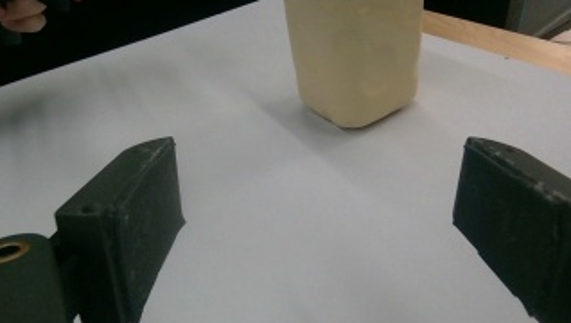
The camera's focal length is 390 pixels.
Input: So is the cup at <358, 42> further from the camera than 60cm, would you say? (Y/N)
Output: N
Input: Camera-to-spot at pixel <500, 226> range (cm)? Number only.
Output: 8.4
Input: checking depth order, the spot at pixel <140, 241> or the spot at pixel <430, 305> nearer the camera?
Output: spot at pixel <140, 241>
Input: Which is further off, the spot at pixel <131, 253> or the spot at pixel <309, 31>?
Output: spot at pixel <309, 31>
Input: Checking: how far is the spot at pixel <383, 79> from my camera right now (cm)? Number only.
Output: 29.1
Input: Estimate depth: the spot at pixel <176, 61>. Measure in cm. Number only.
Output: 48.7
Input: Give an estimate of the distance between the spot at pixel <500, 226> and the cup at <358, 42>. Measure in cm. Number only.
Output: 20.5
